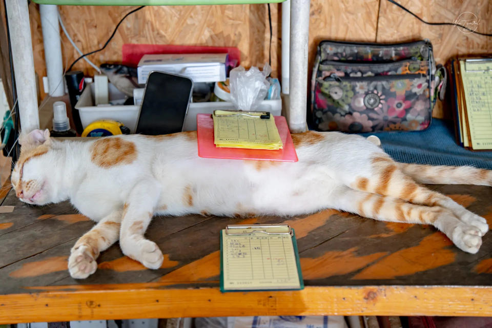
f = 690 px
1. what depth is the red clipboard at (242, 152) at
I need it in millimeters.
930mm
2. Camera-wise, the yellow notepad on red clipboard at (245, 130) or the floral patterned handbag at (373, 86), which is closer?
the yellow notepad on red clipboard
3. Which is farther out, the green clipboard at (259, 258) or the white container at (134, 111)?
the white container
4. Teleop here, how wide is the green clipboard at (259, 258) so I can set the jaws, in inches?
3.8in
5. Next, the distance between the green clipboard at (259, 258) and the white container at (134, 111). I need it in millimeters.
368mm
